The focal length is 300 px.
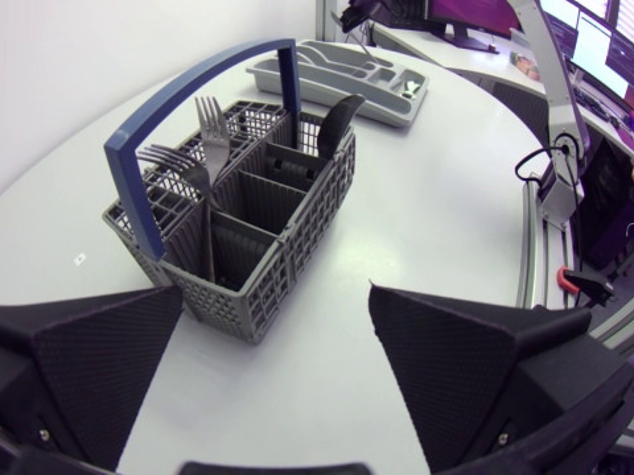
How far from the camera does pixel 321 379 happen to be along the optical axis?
255 millimetres

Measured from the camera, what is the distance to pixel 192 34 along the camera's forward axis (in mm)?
663

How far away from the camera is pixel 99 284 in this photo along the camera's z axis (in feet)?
0.946

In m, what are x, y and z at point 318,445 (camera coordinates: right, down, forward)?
(0.009, 0.182, 0.216)

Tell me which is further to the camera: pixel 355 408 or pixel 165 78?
pixel 165 78

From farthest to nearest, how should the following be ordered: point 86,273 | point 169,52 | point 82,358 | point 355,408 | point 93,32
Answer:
point 169,52
point 93,32
point 86,273
point 355,408
point 82,358

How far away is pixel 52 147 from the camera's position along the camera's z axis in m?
0.459

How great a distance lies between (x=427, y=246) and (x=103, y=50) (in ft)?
2.532

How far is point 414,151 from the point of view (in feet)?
1.575

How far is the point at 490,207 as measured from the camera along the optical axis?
1.341 ft

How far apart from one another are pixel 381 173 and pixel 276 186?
0.763 feet

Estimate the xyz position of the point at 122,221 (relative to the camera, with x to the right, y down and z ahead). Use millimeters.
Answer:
(-160, -12, 210)

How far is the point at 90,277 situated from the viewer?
29.1cm

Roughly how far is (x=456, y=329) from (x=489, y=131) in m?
0.658

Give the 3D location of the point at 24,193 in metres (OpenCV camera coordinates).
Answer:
(-0.564, -0.075, 0.369)

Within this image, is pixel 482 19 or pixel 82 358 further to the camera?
pixel 482 19

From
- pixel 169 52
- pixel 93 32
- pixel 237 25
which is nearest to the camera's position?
pixel 93 32

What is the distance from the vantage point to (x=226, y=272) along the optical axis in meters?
0.274

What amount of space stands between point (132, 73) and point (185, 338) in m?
0.684

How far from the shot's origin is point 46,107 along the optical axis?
403 mm

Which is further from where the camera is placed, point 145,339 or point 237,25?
point 237,25

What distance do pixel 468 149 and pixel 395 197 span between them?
229 mm

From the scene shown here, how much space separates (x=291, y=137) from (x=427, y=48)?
100.7cm
